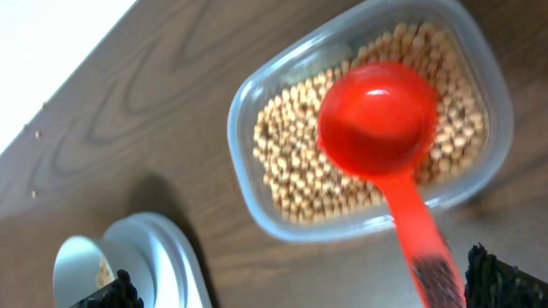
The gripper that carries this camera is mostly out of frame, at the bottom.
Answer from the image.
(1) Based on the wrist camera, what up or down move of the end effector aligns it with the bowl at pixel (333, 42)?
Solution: 6.3 cm up
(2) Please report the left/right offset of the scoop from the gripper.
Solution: 4.7 cm right
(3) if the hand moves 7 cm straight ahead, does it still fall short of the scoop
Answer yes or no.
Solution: yes
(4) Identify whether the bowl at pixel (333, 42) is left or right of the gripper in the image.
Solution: right
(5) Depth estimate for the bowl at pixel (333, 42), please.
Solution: approximately 19.5 cm
